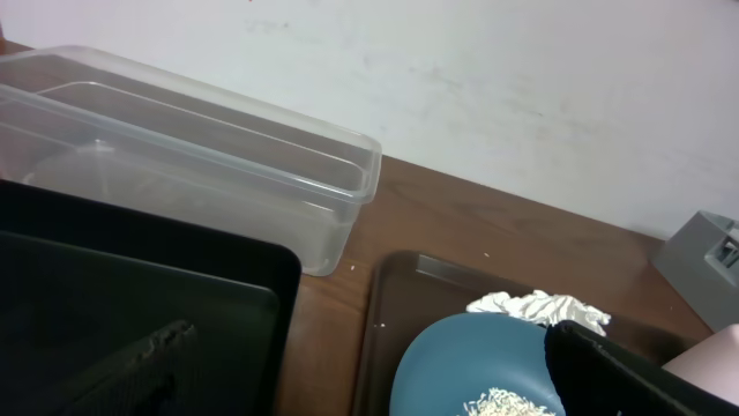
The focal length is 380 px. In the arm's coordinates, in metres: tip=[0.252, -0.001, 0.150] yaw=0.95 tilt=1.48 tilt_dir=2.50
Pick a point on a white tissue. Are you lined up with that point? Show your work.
White tissue: pixel (539, 307)
Spot straight below the gripper: below the image
Offset right in the image ≈ 0.209 m
Offset up in the image ≈ 0.191 m
Image right, in the arm's axes = (cos(yaw), sin(yaw)) = (cos(0.95), sin(0.95)) = (0.582, 0.813)
Image up, in the arm's axes = (-sin(yaw), cos(yaw)) = (-0.813, 0.582)
Move = offset right * image right + offset up * image up = 0.209 * (0.582, 0.813) + 0.191 * (-0.813, 0.582) = (-0.034, 0.281) m
Goal = tip + move = (0.252, -0.001) + (-0.034, 0.281) = (0.218, 0.280) m
Distance to move = sqrt((-0.034)^2 + 0.281^2) = 0.283 m
Lined up (within 0.02 m)? 0.283 >= 0.02, so no
